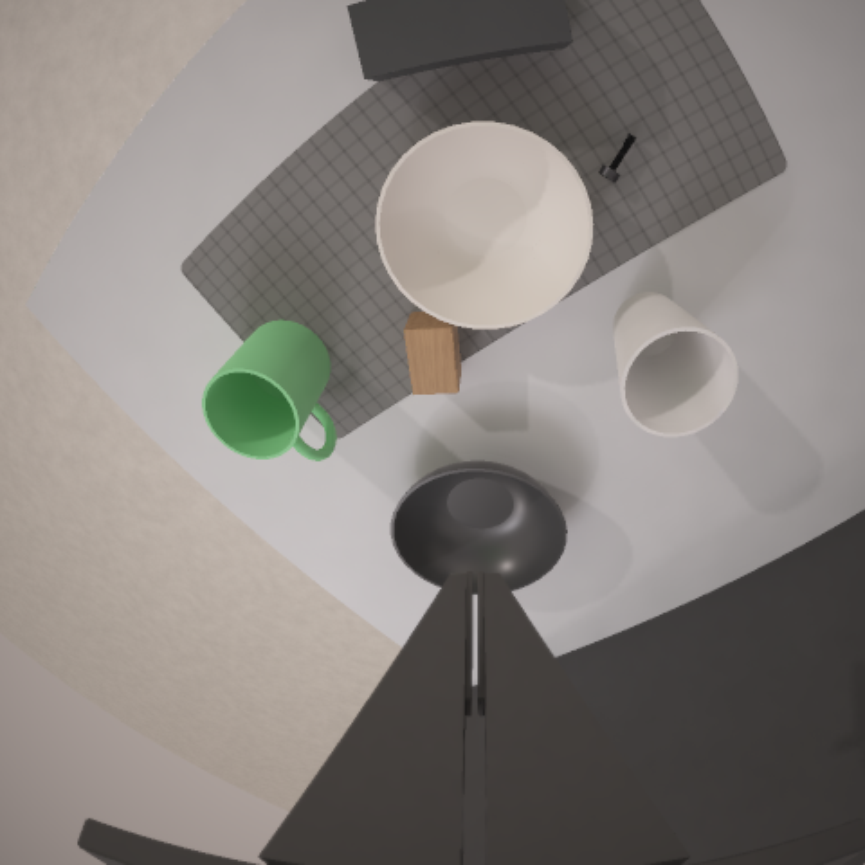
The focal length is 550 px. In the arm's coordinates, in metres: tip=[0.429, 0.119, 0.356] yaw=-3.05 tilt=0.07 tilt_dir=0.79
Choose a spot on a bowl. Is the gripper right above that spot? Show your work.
Bowl: pixel (483, 226)
Going straight down, the gripper lands at: (494, 228)
Gap right in the picture ≈ -0.008 m
Gap up in the picture ≈ 0.002 m
Picture right, in the arm's axes = (cos(yaw), sin(yaw)) = (cos(-3.05), sin(-3.05)) = (-0.996, -0.091)
Picture up, in the arm's axes = (-sin(yaw), cos(yaw)) = (0.091, -0.996)
Move = gap right × picture right + gap up × picture up = -0.008 × (-0.996, -0.091) + 0.002 × (0.091, -0.996) = (0.008, -0.001) m
Goal = tip + move = (0.429, 0.119) + (0.008, -0.001) = (0.437, 0.118) m
Length of the move = √(0.008² + (-0.001)²) = 0.008 m
Lined up (within 0.02 m)? 0.008 < 0.02, so yes
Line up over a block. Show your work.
Block: pixel (433, 354)
Going straight down, the gripper lands at: (494, 228)
Gap right in the picture ≈ -0.047 m
Gap up in the picture ≈ -0.093 m
Picture right, in the arm's axes = (cos(yaw), sin(yaw)) = (cos(-3.05), sin(-3.05)) = (-0.996, -0.091)
Picture up, in the arm's axes = (-sin(yaw), cos(yaw)) = (0.091, -0.996)
Move = gap right × picture right + gap up × picture up = -0.047 × (-0.996, -0.091) + (-0.093) × (0.091, -0.996) = (0.038, 0.097) m
Goal = tip + move = (0.429, 0.119) + (0.038, 0.097) = (0.467, 0.216) m
Length of the move = √(0.038² + 0.097²) = 0.104 m
Lined up to begin with (within 0.02 m)? 0.104 ≥ 0.02, so no
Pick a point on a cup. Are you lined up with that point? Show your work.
Cup: pixel (671, 366)
Going straight down, the gripper lands at: (494, 228)
Gap right in the picture ≈ 0.149 m
Gap up in the picture ≈ -0.104 m
Picture right, in the arm's axes = (cos(yaw), sin(yaw)) = (cos(-3.05), sin(-3.05)) = (-0.996, -0.091)
Picture up, in the arm's axes = (-sin(yaw), cos(yaw)) = (0.091, -0.996)
Move = gap right × picture right + gap up × picture up = 0.149 × (-0.996, -0.091) + (-0.104) × (0.091, -0.996) = (-0.158, 0.090) m
Goal = tip + move = (0.429, 0.119) + (-0.158, 0.090) = (0.271, 0.209) m
Length of the move = √((-0.158)² + 0.090²) = 0.182 m
Lined up (within 0.02 m)? 0.182 ≥ 0.02, so no
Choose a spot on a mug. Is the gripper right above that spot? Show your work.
Mug: pixel (260, 406)
Going straight down, the gripper lands at: (494, 228)
Gap right in the picture ≈ -0.211 m
Gap up in the picture ≈ -0.150 m
Picture right, in the arm's axes = (cos(yaw), sin(yaw)) = (cos(-3.05), sin(-3.05)) = (-0.996, -0.091)
Picture up, in the arm's axes = (-sin(yaw), cos(yaw)) = (0.091, -0.996)
Move = gap right × picture right + gap up × picture up = -0.211 × (-0.996, -0.091) + (-0.150) × (0.091, -0.996) = (0.197, 0.169) m
Goal = tip + move = (0.429, 0.119) + (0.197, 0.169) = (0.626, 0.288) m
Length of the move = √(0.197² + 0.169²) = 0.260 m
Lined up (within 0.02 m)? 0.260 ≥ 0.02, so no
